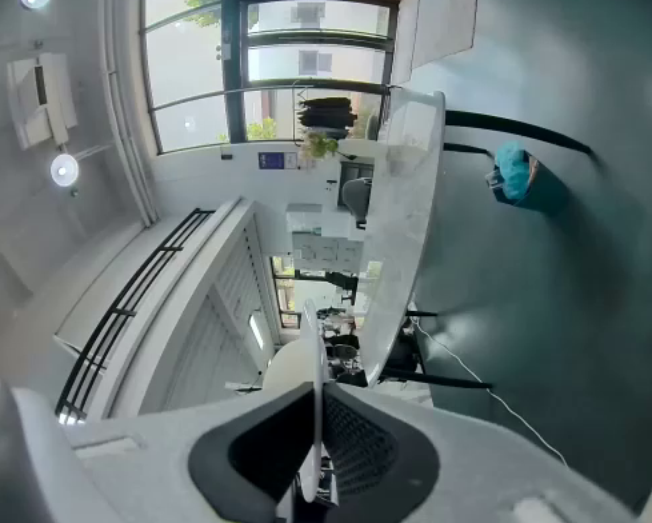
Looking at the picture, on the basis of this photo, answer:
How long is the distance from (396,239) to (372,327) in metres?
0.460

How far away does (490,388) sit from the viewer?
0.803 meters

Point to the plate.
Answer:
(319,348)

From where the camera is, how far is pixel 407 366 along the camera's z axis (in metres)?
1.682

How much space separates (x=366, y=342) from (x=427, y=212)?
77.5 centimetres

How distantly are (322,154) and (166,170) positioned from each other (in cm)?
432.8

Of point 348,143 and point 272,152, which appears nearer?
point 348,143

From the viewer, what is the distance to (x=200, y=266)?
2294mm

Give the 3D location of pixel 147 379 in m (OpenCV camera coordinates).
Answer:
(-1.536, 0.961, 1.191)

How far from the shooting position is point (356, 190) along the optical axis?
2.078 meters

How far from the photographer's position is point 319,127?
285.6cm

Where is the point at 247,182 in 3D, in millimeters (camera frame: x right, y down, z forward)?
(-1468, -1522, 3602)

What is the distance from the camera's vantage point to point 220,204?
152.60 inches

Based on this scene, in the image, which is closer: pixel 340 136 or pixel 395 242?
pixel 395 242

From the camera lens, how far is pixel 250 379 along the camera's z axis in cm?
435.6

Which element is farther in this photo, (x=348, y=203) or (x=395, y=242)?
(x=348, y=203)

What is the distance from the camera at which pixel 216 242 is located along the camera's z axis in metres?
2.695

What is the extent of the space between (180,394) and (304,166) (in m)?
3.945
